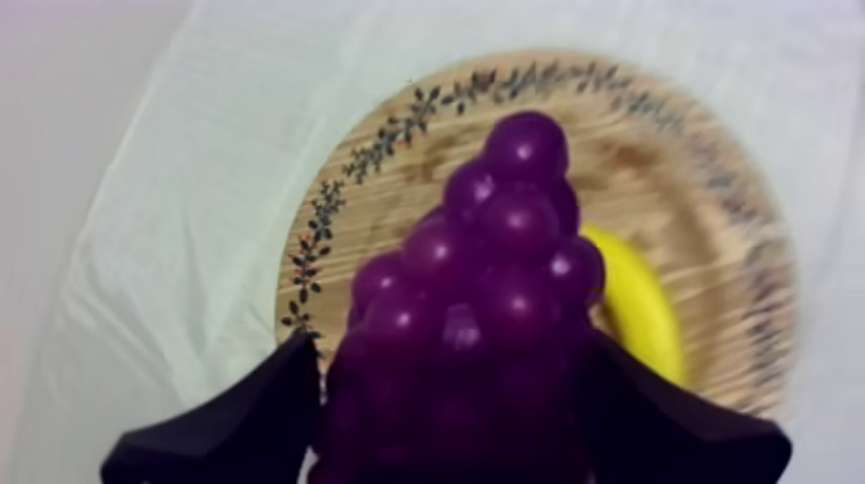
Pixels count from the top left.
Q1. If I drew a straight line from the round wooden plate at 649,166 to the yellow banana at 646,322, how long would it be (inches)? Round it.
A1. approximately 4 inches

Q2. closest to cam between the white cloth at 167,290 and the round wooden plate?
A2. the round wooden plate

